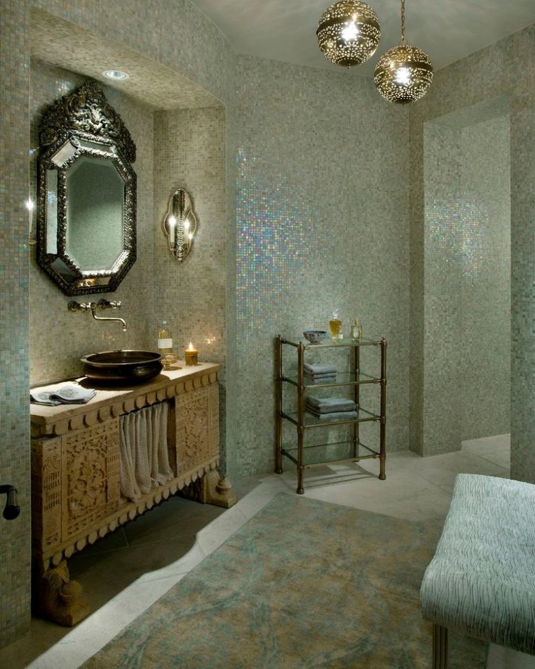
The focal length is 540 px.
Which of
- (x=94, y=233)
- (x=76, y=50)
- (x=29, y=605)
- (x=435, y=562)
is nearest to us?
(x=435, y=562)

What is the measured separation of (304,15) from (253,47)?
0.50m

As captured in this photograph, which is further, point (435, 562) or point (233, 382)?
point (233, 382)

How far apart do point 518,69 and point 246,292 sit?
2.28 metres

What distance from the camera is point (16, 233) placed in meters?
2.18

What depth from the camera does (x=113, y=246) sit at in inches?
131

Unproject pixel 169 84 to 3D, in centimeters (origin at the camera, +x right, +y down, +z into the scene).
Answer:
(-57, -146, 314)

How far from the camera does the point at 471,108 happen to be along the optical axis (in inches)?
152

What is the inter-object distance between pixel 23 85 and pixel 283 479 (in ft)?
9.48

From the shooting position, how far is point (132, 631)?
87.3 inches

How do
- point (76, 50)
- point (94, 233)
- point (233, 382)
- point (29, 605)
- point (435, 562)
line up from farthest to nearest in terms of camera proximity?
point (233, 382) → point (94, 233) → point (76, 50) → point (29, 605) → point (435, 562)

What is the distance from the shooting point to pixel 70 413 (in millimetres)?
2354

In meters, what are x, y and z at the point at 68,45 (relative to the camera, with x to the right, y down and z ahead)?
(-0.96, -1.39, 2.60)

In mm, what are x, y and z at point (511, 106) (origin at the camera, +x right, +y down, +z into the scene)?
(1601, -1492, 3523)

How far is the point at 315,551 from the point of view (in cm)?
286

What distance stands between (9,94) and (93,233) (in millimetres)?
1100

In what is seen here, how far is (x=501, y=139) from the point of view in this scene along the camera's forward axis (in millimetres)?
4688

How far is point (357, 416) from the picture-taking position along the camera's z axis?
3.91 meters

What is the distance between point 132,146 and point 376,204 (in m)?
1.91

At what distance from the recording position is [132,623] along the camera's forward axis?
7.45 ft

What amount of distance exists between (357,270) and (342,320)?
1.33 ft

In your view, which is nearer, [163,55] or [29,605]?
[29,605]
